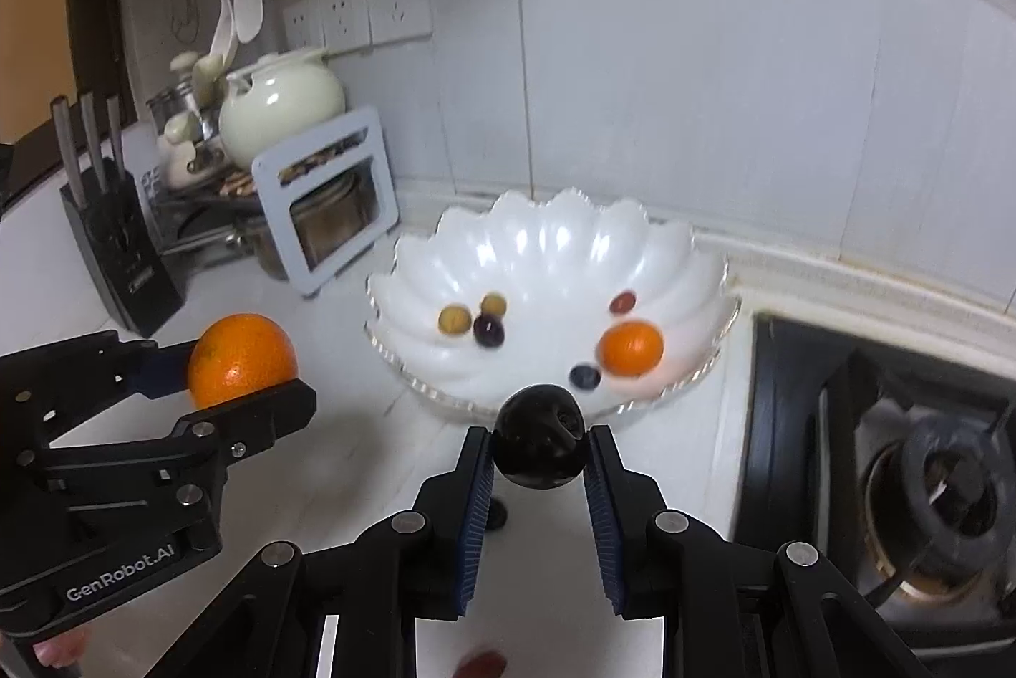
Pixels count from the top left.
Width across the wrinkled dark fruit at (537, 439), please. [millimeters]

About 24 millimeters.

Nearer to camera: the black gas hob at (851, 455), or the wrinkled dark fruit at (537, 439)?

The wrinkled dark fruit.

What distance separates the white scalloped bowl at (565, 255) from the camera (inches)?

About 17.0 inches.

